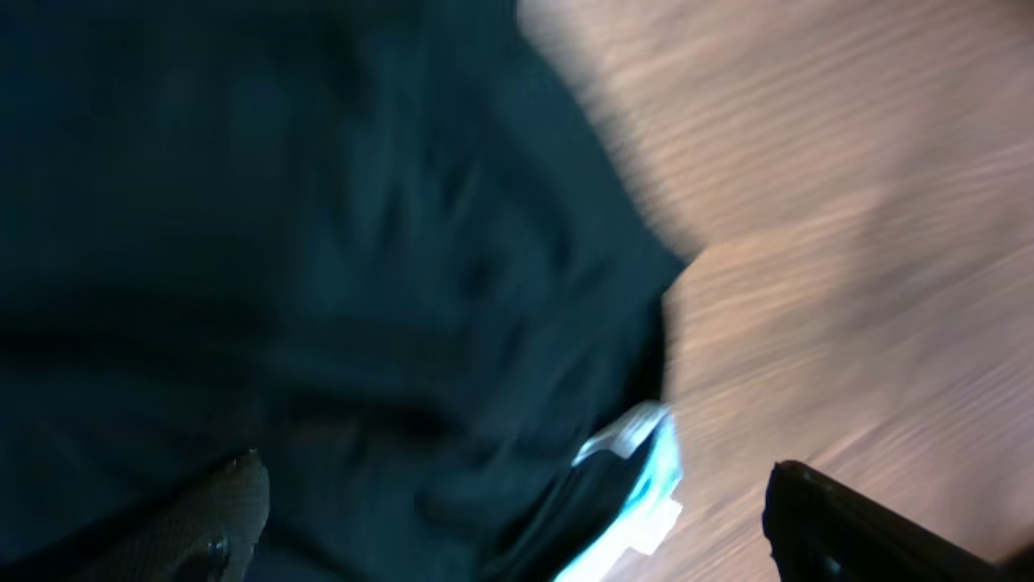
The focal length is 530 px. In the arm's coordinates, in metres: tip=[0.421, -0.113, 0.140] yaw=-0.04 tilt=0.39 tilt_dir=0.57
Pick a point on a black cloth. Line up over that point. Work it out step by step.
Black cloth: at (340, 272)
Where the gripper would land: (409, 295)
Offset right in the image ≈ -0.027 m
Offset up in the image ≈ 0.012 m
Image right, in the arm's axes = (cos(yaw), sin(yaw)) = (cos(-0.04), sin(-0.04)) = (0.999, -0.040)
Image up, in the arm's axes = (-sin(yaw), cos(yaw)) = (0.040, 0.999)
Move = offset right × image right + offset up × image up = -0.027 × (0.999, -0.040) + 0.012 × (0.040, 0.999) = (-0.026, 0.013) m
Target = tip + move = (0.421, -0.113) + (-0.026, 0.013) = (0.395, -0.100) m
Length of the move = √((-0.026)² + 0.013²) = 0.029 m
Lined up to begin with (within 0.02 m)? 0.029 ≥ 0.02, so no
